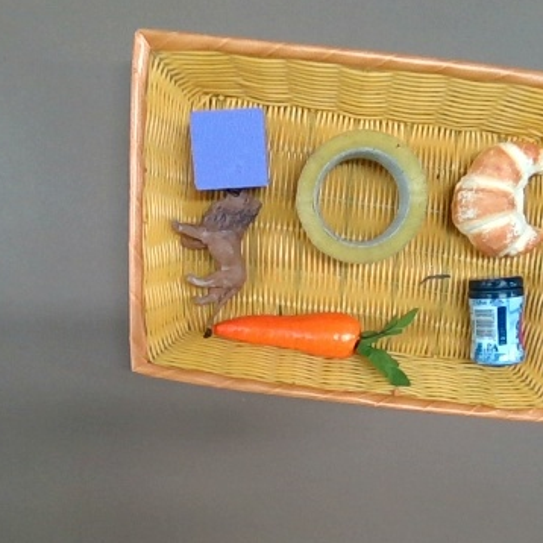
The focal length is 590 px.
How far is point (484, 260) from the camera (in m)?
0.55
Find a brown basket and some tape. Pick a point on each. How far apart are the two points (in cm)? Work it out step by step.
Brown basket: at (449, 108), depth ≈ 49.9 cm
Tape: at (372, 146), depth ≈ 48.8 cm
Gap in the image plane ≈ 7.7 cm
Depth gap = 49.9 − 48.8 = 1.1 cm
Straight-line distance = √(gap in the image plane² + depth gap²) = √(7.7² + 1.1²) = 7.8 cm
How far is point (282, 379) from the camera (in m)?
0.52
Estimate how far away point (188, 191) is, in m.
0.54
